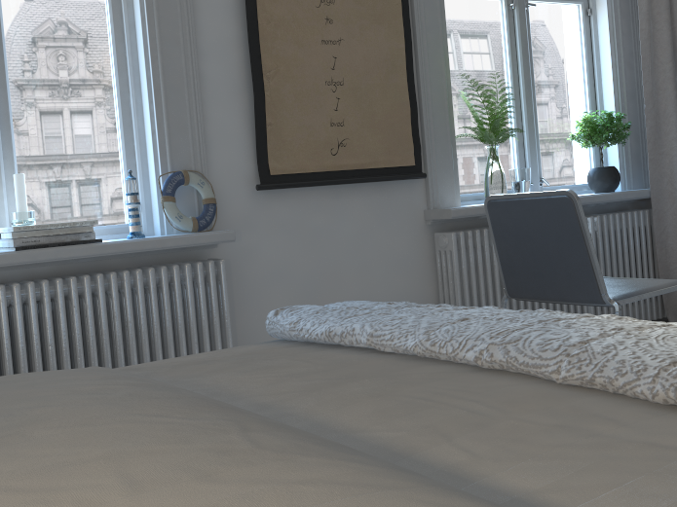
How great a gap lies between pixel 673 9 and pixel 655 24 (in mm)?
129

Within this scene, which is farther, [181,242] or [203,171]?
[203,171]

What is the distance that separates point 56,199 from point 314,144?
98 centimetres

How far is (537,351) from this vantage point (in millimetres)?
1144

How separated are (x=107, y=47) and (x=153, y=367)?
72.1 inches

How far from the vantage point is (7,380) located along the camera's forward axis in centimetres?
125

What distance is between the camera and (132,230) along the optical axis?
292cm

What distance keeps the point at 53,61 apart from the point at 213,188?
71 centimetres

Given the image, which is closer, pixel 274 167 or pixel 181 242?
pixel 181 242

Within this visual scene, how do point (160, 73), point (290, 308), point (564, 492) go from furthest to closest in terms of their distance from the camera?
point (160, 73) > point (290, 308) > point (564, 492)

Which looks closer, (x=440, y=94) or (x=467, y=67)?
(x=440, y=94)

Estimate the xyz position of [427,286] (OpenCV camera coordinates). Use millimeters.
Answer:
(378, 141, 3685)

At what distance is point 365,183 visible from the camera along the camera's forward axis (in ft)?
11.5

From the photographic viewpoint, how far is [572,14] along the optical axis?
4.31 m

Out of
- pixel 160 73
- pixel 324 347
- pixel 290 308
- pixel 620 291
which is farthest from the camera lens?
pixel 160 73

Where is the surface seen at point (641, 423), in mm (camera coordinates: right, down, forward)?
(322, 181, 921)

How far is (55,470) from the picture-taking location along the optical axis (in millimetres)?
732

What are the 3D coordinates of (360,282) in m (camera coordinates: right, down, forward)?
(0.09, 0.12, 3.51)

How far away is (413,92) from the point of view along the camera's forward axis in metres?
3.60

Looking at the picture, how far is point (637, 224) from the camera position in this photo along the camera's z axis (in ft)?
13.6

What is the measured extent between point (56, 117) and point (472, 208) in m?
1.67

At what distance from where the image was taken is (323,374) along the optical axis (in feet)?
4.31

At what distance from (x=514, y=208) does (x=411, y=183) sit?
0.87 metres
